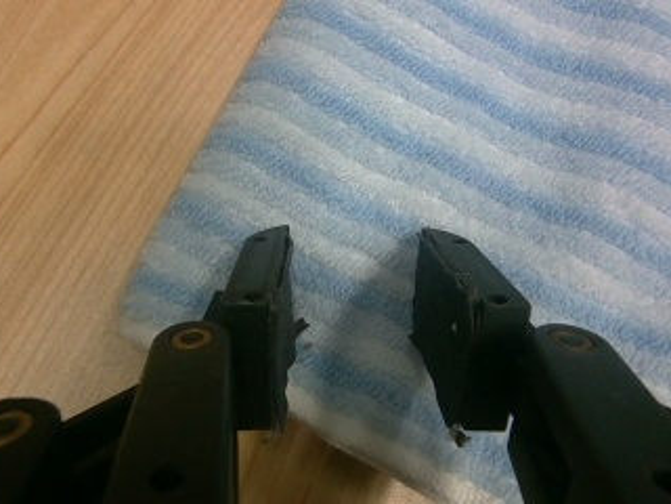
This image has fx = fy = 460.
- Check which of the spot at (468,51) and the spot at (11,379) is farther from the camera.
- the spot at (468,51)
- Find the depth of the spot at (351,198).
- 12.2 cm
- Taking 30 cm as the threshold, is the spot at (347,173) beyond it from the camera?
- no
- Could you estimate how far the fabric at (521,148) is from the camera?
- 13.2 cm
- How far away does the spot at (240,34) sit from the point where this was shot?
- 13.1 cm
